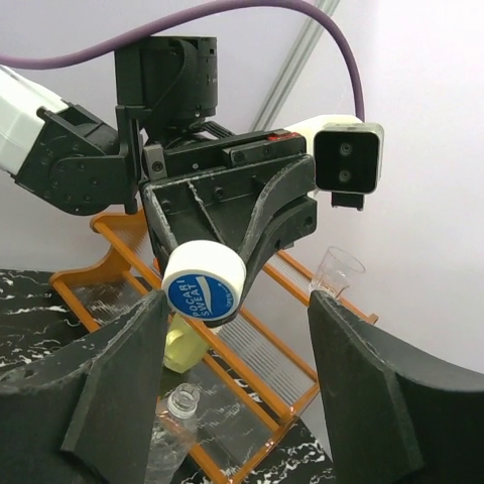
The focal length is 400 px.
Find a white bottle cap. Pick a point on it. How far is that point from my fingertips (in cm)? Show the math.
Where the fingertips would meet: pixel (236, 297), depth ≈ 14.9 cm
White bottle cap: pixel (204, 276), depth ≈ 13.9 cm
Ahead = object depth - fingertip depth = 13.9 - 14.9 = -1.0 cm
Right of the fingertips ≈ -1.1 cm
Down from the fingertips ≈ -0.9 cm
Distance = √(ahead² + right² + down²) = √((-1.0)² + (-1.1)² + (-0.9)²) = 1.7 cm
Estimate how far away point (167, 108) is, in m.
0.254
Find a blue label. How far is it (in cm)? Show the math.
Pixel: (198, 296)
Edge pixels: (168, 288), (232, 305)
Apparent span = √((232 - 168)² + (305 - 288)²) = 66 px
Physical span ≈ 2.4 cm
Distance = focal length × physical span / apparent span = 400 × 2.4 / 66 = 14.5 cm
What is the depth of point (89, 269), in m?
0.800
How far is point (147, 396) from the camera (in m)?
0.114
